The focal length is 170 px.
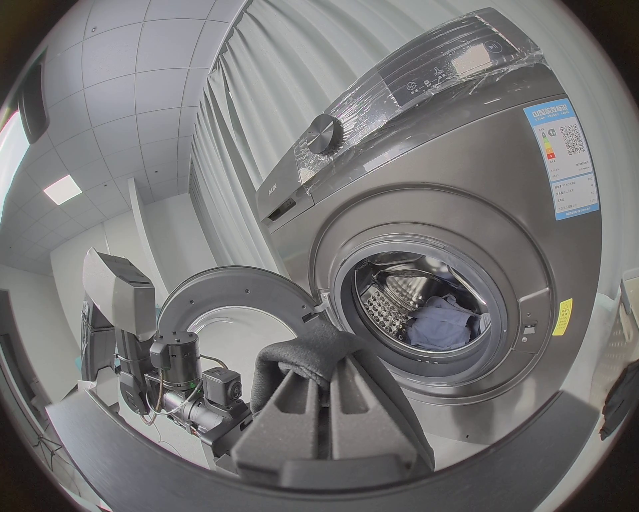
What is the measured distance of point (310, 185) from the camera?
0.281m

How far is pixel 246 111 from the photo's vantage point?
1067 millimetres

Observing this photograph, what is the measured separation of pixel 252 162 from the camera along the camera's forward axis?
124.7 cm

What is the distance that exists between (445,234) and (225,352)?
449 millimetres

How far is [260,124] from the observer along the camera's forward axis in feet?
3.397

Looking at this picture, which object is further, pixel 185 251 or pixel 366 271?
pixel 185 251

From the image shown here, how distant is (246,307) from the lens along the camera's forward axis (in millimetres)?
350

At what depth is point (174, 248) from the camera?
3180 mm

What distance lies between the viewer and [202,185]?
236.9 centimetres

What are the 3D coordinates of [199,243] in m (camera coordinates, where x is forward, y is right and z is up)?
(3.562, -2.834, 0.282)

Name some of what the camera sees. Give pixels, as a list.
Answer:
- tiled ceiling [120,80]

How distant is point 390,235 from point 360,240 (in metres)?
0.057

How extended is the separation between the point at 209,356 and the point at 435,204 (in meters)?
0.479

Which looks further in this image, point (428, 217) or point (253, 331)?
point (253, 331)

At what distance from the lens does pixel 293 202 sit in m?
0.333

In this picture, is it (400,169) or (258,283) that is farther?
(258,283)

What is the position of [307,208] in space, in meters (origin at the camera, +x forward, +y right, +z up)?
(0.311, -0.024, 0.086)

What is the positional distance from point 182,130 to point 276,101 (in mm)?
2239
